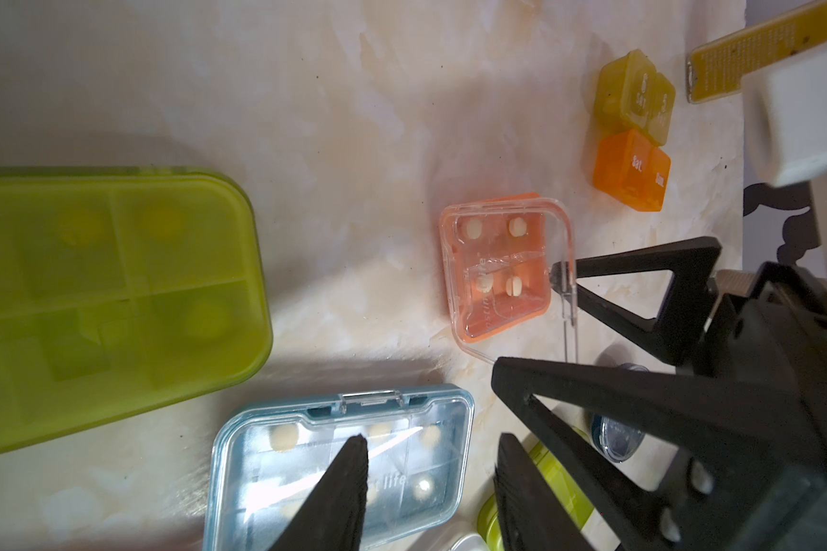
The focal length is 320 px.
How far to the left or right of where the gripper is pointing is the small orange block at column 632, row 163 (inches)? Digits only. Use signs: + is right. +5.6
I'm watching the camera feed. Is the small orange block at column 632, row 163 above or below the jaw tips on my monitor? above
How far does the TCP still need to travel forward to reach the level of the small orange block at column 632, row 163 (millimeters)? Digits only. 169
